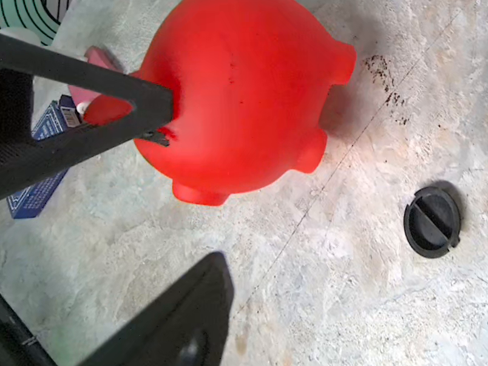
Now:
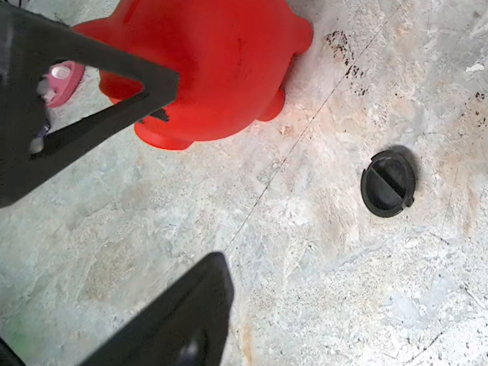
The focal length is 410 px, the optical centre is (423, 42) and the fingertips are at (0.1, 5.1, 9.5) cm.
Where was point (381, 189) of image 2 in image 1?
[424, 226]
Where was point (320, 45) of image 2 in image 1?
[358, 69]
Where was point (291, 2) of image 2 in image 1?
[326, 23]
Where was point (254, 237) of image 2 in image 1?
[292, 267]
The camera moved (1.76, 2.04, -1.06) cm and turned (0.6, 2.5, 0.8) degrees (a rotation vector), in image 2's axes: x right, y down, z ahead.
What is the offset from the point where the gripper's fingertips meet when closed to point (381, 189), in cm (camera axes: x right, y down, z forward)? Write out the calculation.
In image 1: (424, 226)
Lens distortion: small
Corrected for the turn = (424, 226) rotated by (-0.6, -2.5, -0.8) degrees = (409, 231)
Shift in y = 231 − 189 = 42 px
Pixels from centre = 231 − 42 = 189 px
Depth = (focal length × move down − pixels from centre × move ahead) ÷ shift = (410 × 2.04 − 189 × (-1.06)) ÷ 42 = (836.4 − (-200.34)) ÷ 42 = 1036.74 ÷ 42 = 24.7 cm
Right of the camera ≈ -2.6 cm
Down from the camera ≈ 8.3 cm
Offset = (right, down, depth) − fingertips = (-2.6, 8.3, 24.7) − (0.1, 5.1, 9.5) = (-2.7, 3.2, 15.2) cm
Between the fingers? no
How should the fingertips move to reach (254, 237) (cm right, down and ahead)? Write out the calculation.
In image 1: (292, 267)
Lens distortion: small
Corrected for the turn = (292, 267) rotated by (-0.6, -2.5, -0.8) degrees = (274, 278)
Shift in y = 278 − 237 = 41 px
Pixels from centre = 278 − 42 = 236 px
Depth = (focal length × move down − pixels from centre × move ahead) ÷ shift = (410 × 2.04 − 236 × (-1.06)) ÷ 41 = (836.4 − (-250.16)) ÷ 41 = 1086.56 ÷ 41 = 26.5 cm
Right of the camera ≈ -11.1 cm
Down from the camera ≈ 11.9 cm
Offset = (right, down, depth) − fingertips = (-11.1, 11.9, 26.5) − (0.1, 5.1, 9.5) = (-11.2, 6.8, 17.0) cm
Between the fingers? no
